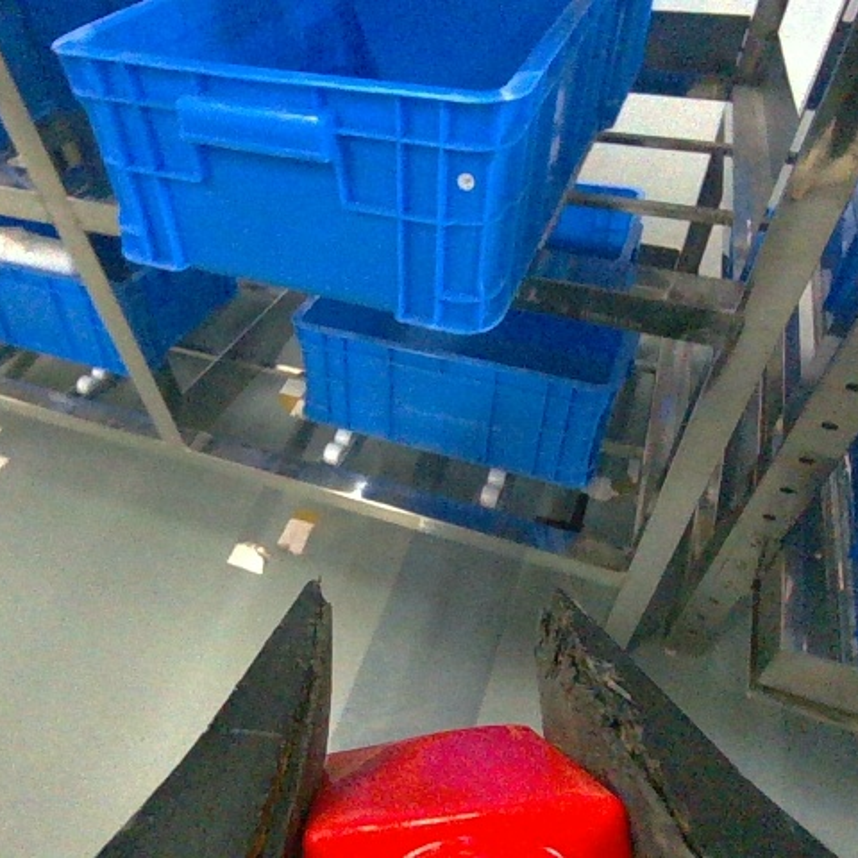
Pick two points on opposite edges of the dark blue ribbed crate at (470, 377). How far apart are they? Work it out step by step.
Actual size ≈ 40.7 cm
Opposite edges: (298, 334), (609, 412)
Apparent size = √((609 − 298)² + (412 − 334)²) = 321 px
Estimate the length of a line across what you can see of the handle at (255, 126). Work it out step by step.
Actual size ≈ 2.7 cm
Opposite edges: (252, 153), (259, 107)
Apparent size = √((259 − 252)² + (153 − 107)²) = 47 px
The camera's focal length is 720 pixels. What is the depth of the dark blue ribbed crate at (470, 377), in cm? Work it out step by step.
Depth = focal length × actual size ÷ apparent size = 720 × 40.7 ÷ 321 = 91.3 cm
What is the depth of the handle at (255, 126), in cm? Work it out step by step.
Depth = focal length × actual size ÷ apparent size = 720 × 2.7 ÷ 47 = 41.4 cm
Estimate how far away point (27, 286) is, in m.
1.088
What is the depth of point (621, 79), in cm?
78.6
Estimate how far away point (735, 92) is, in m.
1.000
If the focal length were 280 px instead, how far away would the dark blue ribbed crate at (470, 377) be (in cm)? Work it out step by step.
Depth = focal length × actual size ÷ apparent size = 280 × 40.7 ÷ 321 = 35.5 cm
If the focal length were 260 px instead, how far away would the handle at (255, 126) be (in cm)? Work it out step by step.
Depth = focal length × actual size ÷ apparent size = 260 × 2.7 ÷ 47 = 14.9 cm
